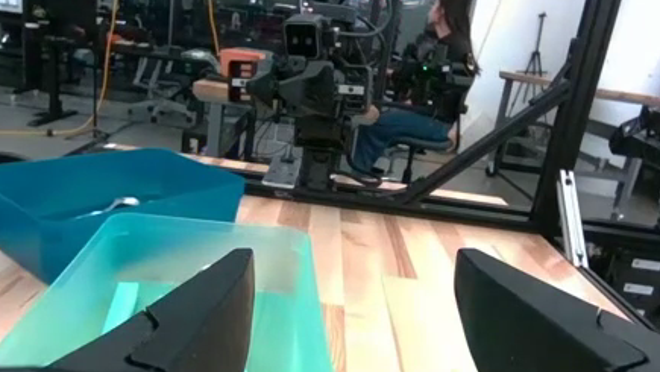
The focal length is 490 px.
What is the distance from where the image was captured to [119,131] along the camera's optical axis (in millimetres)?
3860

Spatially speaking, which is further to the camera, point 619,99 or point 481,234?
point 619,99

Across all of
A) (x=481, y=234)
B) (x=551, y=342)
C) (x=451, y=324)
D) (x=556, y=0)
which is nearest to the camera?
(x=551, y=342)

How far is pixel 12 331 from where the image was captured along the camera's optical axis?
265mm

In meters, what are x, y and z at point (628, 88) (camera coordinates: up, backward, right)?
(0.726, -3.739, 2.229)

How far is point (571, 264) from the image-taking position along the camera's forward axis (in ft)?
2.20

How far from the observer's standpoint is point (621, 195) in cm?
370.1

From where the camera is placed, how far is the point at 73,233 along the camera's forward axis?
41.9 centimetres

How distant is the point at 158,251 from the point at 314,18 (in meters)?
0.32

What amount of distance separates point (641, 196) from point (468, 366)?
4.22m

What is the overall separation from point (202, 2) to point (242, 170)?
3821 millimetres

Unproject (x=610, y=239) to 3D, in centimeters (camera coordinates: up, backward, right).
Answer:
(-8.2, -77.3, 43.3)

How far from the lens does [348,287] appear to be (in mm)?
519

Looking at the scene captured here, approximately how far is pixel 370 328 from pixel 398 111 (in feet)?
5.75

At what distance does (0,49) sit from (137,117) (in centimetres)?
157.9

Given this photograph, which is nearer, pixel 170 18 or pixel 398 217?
pixel 398 217

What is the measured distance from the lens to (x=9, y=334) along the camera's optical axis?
26.2cm

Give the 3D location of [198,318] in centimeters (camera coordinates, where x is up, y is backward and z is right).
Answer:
(-1.9, -7.1, -1.9)

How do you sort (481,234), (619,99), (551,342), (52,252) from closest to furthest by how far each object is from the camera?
(551,342) < (52,252) < (481,234) < (619,99)

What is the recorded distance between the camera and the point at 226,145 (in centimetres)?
237.5

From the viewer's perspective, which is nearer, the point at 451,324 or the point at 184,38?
the point at 451,324

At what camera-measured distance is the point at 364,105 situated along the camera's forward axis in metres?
0.58

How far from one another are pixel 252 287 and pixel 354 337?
1.152 ft
